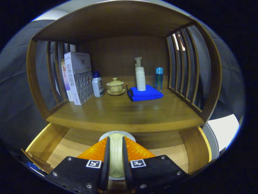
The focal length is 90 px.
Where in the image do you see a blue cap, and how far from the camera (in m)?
[96, 74], 0.346 m

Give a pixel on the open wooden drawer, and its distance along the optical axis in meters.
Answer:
(70,147), 0.219 meters

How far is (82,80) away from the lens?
12.91 inches

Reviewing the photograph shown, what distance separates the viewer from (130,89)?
0.43 m

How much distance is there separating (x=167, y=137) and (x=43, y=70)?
1.808 ft

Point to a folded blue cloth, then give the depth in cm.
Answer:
(145, 94), 35.0 cm

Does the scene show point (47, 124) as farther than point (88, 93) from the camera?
No

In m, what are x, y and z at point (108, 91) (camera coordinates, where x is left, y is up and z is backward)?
(0.093, 0.027, -0.404)

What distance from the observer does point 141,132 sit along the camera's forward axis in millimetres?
188

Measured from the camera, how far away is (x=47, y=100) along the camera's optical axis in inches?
8.72

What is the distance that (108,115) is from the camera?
0.25 metres

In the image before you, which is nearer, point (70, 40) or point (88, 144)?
point (88, 144)

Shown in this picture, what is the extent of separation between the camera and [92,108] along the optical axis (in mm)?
290

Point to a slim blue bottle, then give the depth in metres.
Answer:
[159, 78], 0.385 metres

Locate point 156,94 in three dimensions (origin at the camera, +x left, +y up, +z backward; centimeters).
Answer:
(-11.4, 1.3, -35.2)

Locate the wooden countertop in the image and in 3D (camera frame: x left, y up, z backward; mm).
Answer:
[126, 116], at (6, -63, -247)

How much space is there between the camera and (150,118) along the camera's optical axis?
23.2cm

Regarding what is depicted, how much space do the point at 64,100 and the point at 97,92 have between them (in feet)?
0.53

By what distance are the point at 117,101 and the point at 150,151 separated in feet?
0.82

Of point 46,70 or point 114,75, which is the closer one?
point 46,70

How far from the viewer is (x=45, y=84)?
8.20 inches

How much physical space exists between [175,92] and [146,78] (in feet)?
0.60

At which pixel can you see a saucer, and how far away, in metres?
[116,94], 0.392 metres
